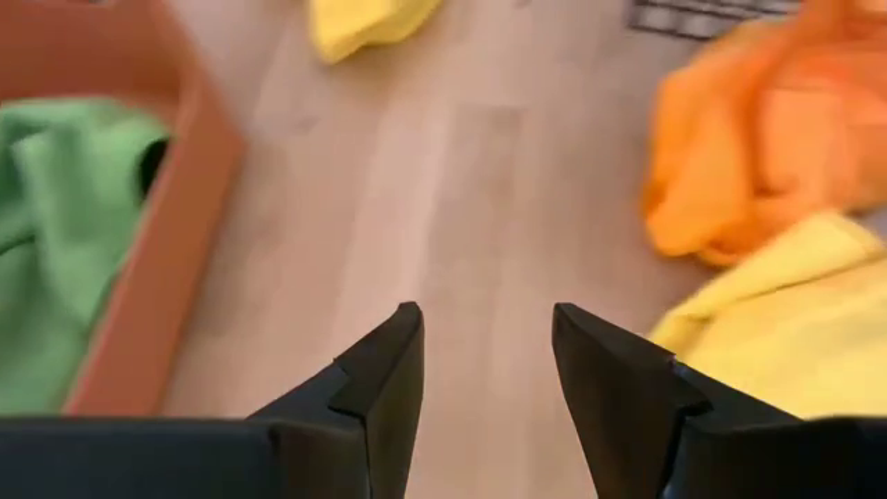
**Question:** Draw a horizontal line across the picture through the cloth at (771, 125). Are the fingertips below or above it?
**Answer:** below

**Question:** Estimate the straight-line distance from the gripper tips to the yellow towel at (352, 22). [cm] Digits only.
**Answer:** 25.9

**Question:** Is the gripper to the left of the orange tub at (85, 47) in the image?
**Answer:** nope

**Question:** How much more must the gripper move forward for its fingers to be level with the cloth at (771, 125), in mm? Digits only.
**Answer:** 119

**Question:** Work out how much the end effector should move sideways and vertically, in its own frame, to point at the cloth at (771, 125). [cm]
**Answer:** right 14.0, up 4.1

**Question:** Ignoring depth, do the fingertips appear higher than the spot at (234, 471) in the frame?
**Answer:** yep

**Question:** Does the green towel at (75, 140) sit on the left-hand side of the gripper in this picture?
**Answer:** yep

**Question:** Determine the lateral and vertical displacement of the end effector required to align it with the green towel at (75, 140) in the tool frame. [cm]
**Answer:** left 20.5, up 3.2

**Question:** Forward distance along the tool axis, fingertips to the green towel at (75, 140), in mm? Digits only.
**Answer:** 141

